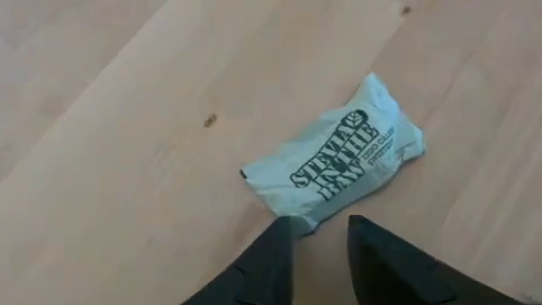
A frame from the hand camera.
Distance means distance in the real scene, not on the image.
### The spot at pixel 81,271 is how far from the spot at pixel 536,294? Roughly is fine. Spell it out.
One hundred thirty-six millimetres

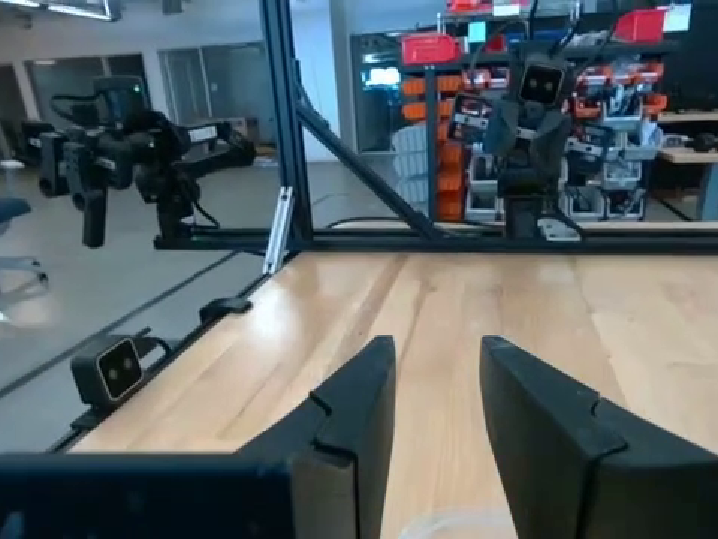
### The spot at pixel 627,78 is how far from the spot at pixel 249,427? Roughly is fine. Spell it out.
Two thousand one hundred sixty-three millimetres

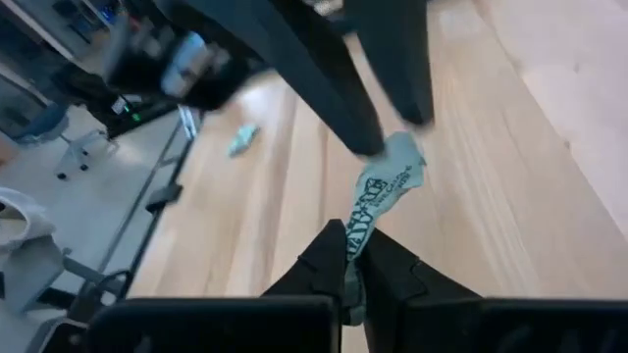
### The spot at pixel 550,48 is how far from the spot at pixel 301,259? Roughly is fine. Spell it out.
Three hundred eighteen millimetres

